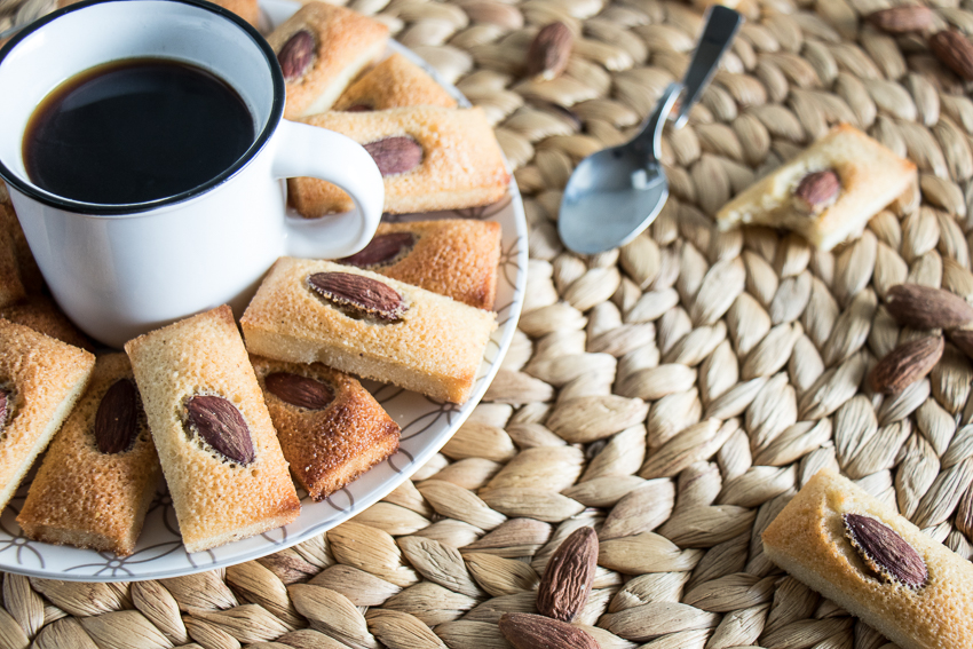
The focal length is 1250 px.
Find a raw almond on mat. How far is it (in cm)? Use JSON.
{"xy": [569, 576], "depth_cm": 29.4}
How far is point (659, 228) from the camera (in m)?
0.357
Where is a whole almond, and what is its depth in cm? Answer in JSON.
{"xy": [358, 294], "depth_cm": 28.6}
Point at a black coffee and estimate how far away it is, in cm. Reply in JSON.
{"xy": [135, 132], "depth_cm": 27.7}
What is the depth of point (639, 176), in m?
0.361
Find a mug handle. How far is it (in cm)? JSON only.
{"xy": [338, 172], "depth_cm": 27.4}
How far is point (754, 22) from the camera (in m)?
0.398
